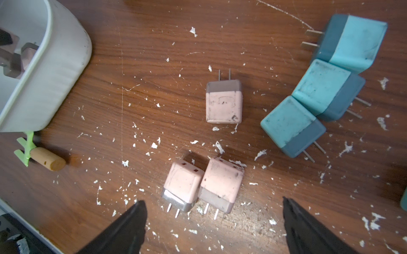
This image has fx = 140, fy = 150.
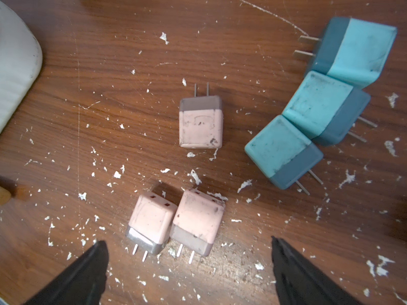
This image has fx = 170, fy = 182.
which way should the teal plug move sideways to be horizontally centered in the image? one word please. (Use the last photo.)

Left

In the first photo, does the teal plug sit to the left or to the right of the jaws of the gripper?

Right

